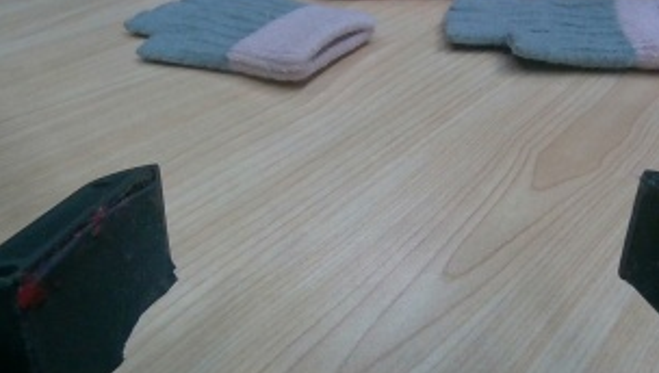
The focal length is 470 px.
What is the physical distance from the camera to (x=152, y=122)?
235mm

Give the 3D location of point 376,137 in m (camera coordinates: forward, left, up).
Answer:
(0.215, -0.022, 0.023)

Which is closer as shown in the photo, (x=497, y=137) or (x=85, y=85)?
(x=497, y=137)

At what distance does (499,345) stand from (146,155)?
0.543 ft

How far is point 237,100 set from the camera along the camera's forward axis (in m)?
0.246

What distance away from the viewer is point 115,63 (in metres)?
0.288

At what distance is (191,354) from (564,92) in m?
0.213

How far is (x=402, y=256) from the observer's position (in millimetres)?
162

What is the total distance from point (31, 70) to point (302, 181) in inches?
8.02

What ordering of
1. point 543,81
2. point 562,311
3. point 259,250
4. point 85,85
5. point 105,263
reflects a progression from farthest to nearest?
point 85,85 → point 543,81 → point 259,250 → point 562,311 → point 105,263

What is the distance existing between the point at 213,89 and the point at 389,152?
10.9 cm

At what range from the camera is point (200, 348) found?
14.1 centimetres

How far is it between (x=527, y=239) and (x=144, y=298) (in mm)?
130

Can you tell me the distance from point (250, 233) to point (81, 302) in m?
0.106

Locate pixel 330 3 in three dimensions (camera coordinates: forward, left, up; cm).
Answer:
(34.3, -0.1, 13.6)

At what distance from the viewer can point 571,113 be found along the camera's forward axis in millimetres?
222

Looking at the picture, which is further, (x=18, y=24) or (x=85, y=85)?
(x=18, y=24)

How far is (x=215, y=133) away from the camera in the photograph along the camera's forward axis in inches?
8.86

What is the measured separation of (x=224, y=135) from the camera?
0.223 metres

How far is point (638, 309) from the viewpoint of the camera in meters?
0.141

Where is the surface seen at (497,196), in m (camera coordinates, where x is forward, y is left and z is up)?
(0.182, -0.066, -0.004)

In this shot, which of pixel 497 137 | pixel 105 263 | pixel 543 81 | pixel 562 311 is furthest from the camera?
pixel 543 81

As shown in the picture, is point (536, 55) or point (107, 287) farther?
point (536, 55)
